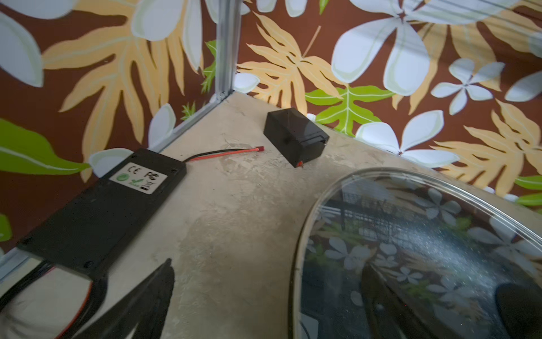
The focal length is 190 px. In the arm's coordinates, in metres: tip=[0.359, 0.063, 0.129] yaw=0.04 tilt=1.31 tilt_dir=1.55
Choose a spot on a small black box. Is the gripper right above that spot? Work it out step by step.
Small black box: at (298, 138)
Where the gripper would land: (239, 326)
Gap right in the picture: about 0.064 m
Gap up in the picture: about 0.225 m
Picture right, in the arm's axes = (cos(yaw), sin(yaw)) = (cos(0.04), sin(0.04)) = (0.999, 0.040)
Picture up, in the arm's axes = (-sin(yaw), cos(yaw)) = (-0.040, 0.999)
Move = gap right * picture right + gap up * picture up = 0.064 * (0.999, 0.040) + 0.225 * (-0.040, 0.999) = (0.055, 0.227) m
Target = tip + move = (0.359, 0.063) + (0.055, 0.227) = (0.414, 0.290) m
Length of the move = sqrt(0.055^2 + 0.227^2) = 0.234 m
Lined up (within 0.02 m)? 0.234 >= 0.02, so no
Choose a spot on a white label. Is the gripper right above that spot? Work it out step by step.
White label: at (134, 175)
Where the gripper would land: (239, 326)
Gap right in the picture: about -0.140 m
Gap up in the picture: about 0.122 m
Picture right, in the arm's axes = (cos(yaw), sin(yaw)) = (cos(0.04), sin(0.04)) = (0.999, 0.040)
Picture up, in the arm's axes = (-sin(yaw), cos(yaw)) = (-0.040, 0.999)
Move = gap right * picture right + gap up * picture up = -0.140 * (0.999, 0.040) + 0.122 * (-0.040, 0.999) = (-0.145, 0.116) m
Target = tip + move = (0.359, 0.063) + (-0.145, 0.116) = (0.214, 0.179) m
Length of the move = sqrt((-0.145)^2 + 0.116^2) = 0.186 m
Lined up (within 0.02 m)? 0.186 >= 0.02, so no
